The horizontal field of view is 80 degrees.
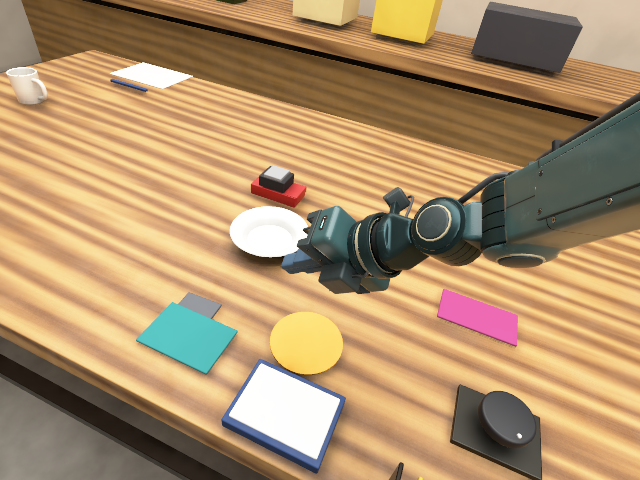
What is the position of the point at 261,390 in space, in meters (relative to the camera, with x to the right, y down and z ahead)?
(-0.076, 0.194, 0.496)

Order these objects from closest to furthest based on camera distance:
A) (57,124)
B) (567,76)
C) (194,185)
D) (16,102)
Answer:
(194,185)
(57,124)
(16,102)
(567,76)

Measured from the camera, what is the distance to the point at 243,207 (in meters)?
0.822

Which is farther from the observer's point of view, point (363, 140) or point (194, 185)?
point (363, 140)

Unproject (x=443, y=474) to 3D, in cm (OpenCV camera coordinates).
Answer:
(14.9, 28.3, 46.3)

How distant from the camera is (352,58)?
147.4 cm

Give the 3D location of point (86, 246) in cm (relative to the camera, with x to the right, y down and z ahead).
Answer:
(-41.7, 1.2, 68.6)

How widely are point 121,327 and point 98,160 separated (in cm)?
51.0

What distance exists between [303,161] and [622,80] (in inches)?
53.55

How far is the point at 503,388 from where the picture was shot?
560 millimetres

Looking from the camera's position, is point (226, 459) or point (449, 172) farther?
point (226, 459)

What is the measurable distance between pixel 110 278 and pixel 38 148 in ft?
1.663

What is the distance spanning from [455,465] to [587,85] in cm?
145.2

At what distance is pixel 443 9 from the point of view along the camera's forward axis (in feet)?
6.623

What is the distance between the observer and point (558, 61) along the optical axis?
1.362 m

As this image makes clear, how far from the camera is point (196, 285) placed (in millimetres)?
645

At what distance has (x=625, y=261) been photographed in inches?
32.42

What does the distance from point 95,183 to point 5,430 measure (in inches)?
33.81

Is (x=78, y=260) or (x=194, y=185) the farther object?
(x=194, y=185)

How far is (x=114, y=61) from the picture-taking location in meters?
1.407

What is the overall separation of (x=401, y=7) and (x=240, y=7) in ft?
2.435

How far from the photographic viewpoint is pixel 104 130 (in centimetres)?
101.1

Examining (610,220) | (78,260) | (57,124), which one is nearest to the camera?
(610,220)
